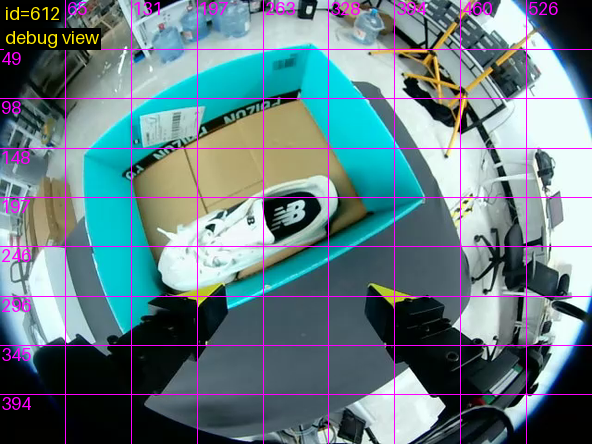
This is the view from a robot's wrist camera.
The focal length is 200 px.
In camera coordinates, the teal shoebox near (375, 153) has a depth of 24.2 centimetres.
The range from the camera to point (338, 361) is 30.6 centimetres.
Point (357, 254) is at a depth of 33.7 centimetres.
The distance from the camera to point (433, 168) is 128.9 centimetres.
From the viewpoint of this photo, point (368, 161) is 26.5 centimetres away.
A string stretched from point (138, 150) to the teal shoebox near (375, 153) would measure 38.3 centimetres.
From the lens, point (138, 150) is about 24.1 centimetres away.
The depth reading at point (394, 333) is 7.1 centimetres.
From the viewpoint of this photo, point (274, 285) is 16.4 centimetres away.
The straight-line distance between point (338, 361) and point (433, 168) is 158.1 centimetres.
